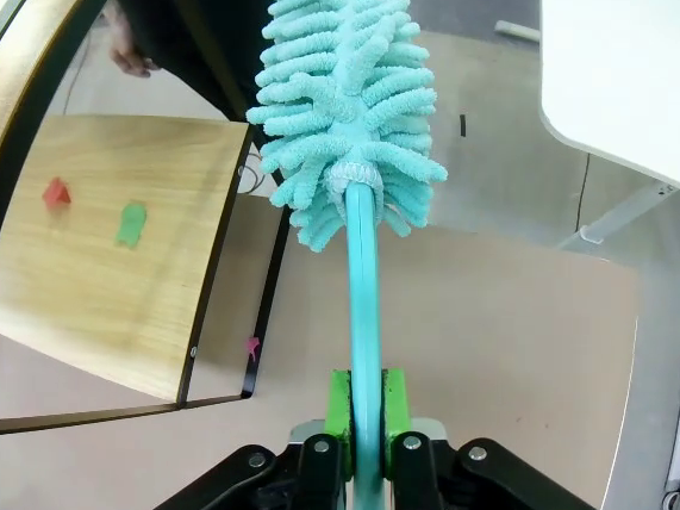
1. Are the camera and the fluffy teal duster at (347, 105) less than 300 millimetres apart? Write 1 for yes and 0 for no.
1
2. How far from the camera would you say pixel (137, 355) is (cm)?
27.5 centimetres.
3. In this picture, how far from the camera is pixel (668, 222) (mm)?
1121 millimetres.
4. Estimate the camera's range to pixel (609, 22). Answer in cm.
43.8 centimetres.
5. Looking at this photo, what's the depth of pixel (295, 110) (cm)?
14.3 centimetres.
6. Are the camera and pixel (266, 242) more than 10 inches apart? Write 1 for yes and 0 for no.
1
